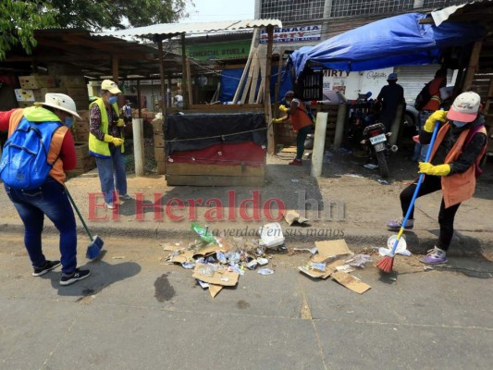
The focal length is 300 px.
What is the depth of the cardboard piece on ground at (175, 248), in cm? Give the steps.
Edges: (163, 247), (184, 247)
Actual size ≈ 26.3 cm
Size in pixels = 184 − 163 = 21 px
Distance = focal length × actual size ÷ size in pixels = 300 × 26.3 ÷ 21 = 375.7 cm
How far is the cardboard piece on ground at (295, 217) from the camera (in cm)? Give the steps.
Edges: (284, 220), (308, 219)
Actual size ≈ 30.6 cm
Size in pixels = √((308 − 284)² + (220 − 219)²) = 24 px
Distance = focal length × actual size ÷ size in pixels = 300 × 30.6 ÷ 24 = 382.5 cm
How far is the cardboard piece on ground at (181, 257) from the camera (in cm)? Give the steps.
Edges: (169, 258), (193, 255)
Actual size ≈ 27.1 cm
Size in pixels = √((193 − 169)² + (258 − 255)²) = 24 px
Distance = focal length × actual size ÷ size in pixels = 300 × 27.1 ÷ 24 = 338.8 cm
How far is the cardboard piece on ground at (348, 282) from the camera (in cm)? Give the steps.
Edges: (333, 273), (367, 291)
Actual size ≈ 38.1 cm
Size in pixels = √((367 − 333)² + (291 − 273)²) = 38 px
Distance = focal length × actual size ÷ size in pixels = 300 × 38.1 ÷ 38 = 300.8 cm
